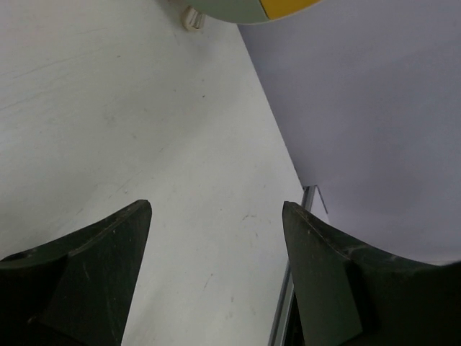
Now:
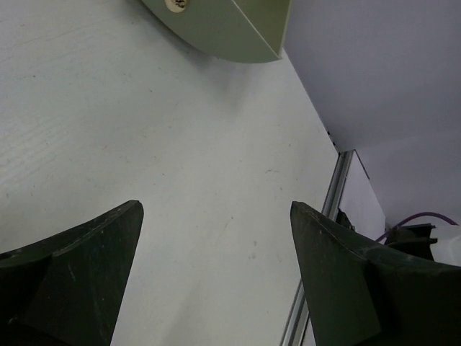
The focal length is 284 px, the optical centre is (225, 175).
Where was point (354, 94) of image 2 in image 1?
[322, 134]
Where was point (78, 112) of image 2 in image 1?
[49, 169]
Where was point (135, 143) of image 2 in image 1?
[115, 203]
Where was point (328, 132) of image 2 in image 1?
[295, 168]
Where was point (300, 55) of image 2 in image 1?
[274, 91]
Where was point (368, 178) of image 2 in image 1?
[326, 212]
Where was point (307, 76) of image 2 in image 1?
[279, 111]
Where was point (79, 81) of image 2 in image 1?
[53, 130]
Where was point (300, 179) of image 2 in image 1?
[272, 221]
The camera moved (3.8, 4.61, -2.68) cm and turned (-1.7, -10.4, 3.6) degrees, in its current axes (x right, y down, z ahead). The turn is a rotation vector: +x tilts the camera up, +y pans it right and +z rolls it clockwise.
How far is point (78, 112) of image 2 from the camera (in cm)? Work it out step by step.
In image 1: (49, 169)
Lens distortion: small
Corrected for the turn = (49, 169) rotated by (1.7, 10.4, -3.6) degrees = (113, 170)
Shift in y = 170 - 112 = 58 px
Pixels from centre = 170 - 175 = -5 px
Depth = (focal length × move down - pixels from centre × move ahead) / shift = (284 × 4.61 - (-5) × (-2.68)) / 58 = (1309.24 - 13.4) / 58 = 1295.84 / 58 = 22.3 cm
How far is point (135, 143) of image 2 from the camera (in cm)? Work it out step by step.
In image 1: (115, 203)
Lens distortion: small
Corrected for the turn = (115, 203) rotated by (1.7, 10.4, -3.6) degrees = (173, 198)
Shift in y = 198 - 143 = 55 px
Pixels from centre = 198 - 175 = 23 px
Depth = (focal length × move down - pixels from centre × move ahead) / shift = (284 × 4.61 - 23 × (-2.68)) / 55 = (1309.24 - (-61.64)) / 55 = 1370.88 / 55 = 24.9 cm
